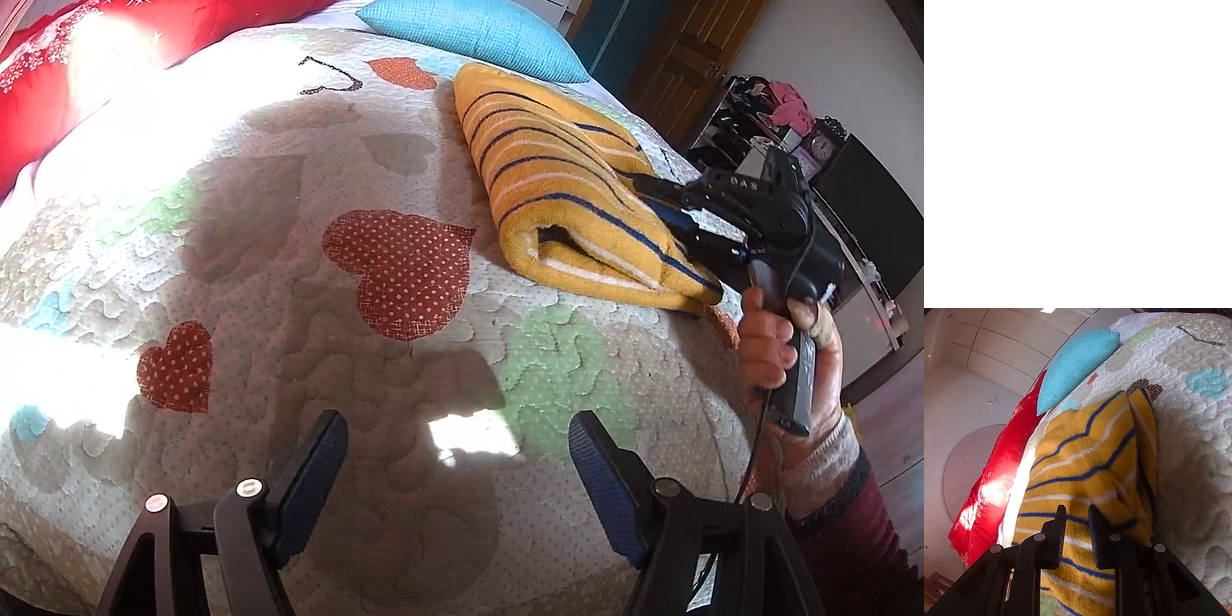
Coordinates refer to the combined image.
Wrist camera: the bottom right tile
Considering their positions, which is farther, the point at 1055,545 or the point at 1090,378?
the point at 1090,378

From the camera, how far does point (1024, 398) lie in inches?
35.86

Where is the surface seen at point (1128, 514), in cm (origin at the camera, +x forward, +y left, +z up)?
(9.2, -3.5, -3.6)

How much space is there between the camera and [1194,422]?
9.7 centimetres

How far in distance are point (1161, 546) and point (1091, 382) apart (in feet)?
1.254

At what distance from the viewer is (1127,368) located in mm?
233

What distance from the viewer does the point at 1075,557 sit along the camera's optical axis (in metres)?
0.095

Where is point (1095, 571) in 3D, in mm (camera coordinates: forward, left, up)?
(80, -12, -77)

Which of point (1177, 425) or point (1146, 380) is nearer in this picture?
point (1177, 425)

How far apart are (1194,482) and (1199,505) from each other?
0.018 metres

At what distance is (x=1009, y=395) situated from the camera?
6.653ft

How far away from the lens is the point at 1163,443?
121 mm

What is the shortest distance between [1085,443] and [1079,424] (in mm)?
30

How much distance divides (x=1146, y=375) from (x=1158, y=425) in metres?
0.115

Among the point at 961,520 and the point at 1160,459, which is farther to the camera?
the point at 961,520

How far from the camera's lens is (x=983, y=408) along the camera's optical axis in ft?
5.359

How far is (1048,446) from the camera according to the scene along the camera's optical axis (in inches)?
7.61
